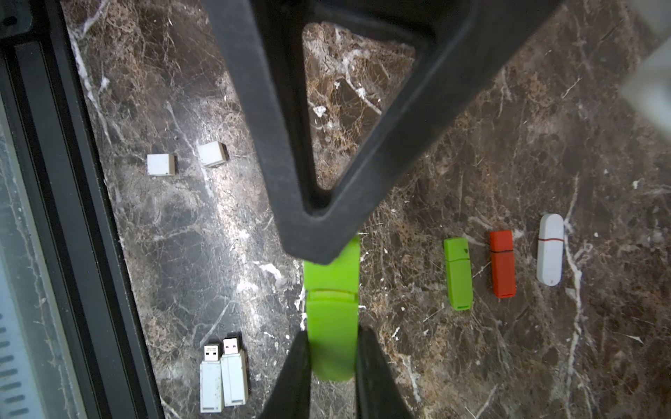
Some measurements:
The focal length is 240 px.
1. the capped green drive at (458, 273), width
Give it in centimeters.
2.2 centimeters
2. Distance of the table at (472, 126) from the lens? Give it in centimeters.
21.0 centimeters
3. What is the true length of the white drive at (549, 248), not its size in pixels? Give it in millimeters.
60 millimeters
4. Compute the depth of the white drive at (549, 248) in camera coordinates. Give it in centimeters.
20.8 centimeters
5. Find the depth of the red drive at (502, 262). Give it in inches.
8.1 inches
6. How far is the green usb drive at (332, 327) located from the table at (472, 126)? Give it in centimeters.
20.7 centimeters
